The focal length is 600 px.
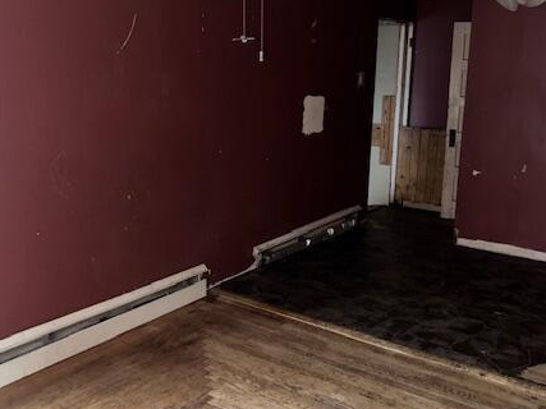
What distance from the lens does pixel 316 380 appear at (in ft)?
10.2

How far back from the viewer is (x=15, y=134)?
2870 millimetres

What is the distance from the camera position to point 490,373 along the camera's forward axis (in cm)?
318

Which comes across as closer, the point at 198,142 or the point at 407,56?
the point at 198,142

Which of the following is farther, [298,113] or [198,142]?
[298,113]

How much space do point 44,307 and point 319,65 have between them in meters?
3.01

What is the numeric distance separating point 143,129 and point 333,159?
2.35 metres

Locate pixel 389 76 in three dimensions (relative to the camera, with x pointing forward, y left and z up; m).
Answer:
(6.60, -1.29, 1.43)

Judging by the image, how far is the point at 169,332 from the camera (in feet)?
11.8

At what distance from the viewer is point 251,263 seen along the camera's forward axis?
4.59m

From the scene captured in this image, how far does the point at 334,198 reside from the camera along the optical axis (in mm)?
5608

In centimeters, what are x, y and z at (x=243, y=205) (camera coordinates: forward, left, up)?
(442, 22, 0)

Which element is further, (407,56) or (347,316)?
(407,56)

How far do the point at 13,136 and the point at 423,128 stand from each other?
4.76 meters

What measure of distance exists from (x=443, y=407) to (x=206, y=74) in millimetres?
2407

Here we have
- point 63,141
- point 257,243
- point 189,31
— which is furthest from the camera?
point 257,243

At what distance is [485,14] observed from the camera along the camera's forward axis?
495 cm

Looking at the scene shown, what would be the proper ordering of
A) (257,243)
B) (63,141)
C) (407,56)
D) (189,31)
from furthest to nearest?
1. (407,56)
2. (257,243)
3. (189,31)
4. (63,141)

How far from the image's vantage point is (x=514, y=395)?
119 inches

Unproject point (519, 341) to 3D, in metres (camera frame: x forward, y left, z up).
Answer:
(3.55, -1.44, -0.80)

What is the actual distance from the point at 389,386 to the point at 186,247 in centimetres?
160

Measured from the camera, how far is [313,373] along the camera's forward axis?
318 centimetres

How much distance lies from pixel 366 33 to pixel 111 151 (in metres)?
3.20
